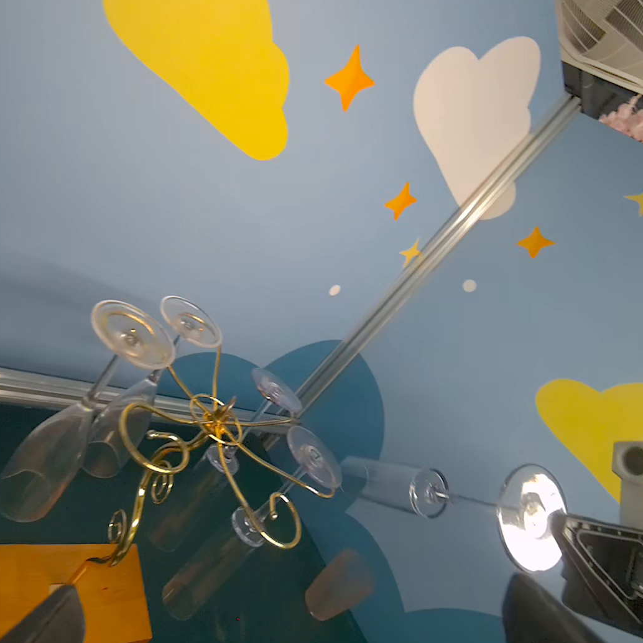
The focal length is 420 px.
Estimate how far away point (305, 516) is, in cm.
94.3
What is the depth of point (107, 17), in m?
0.381
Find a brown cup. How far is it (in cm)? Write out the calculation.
Location: (338, 585)
Edge pixels: (311, 615), (367, 562)
Apparent span = sqrt((367 - 311)^2 + (615 - 562)^2) = 77 px
Actual span: about 13.0 cm
Distance = focal length * actual span / apparent span = 420 * 13.0 / 77 = 70.9 cm
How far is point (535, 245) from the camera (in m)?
0.771
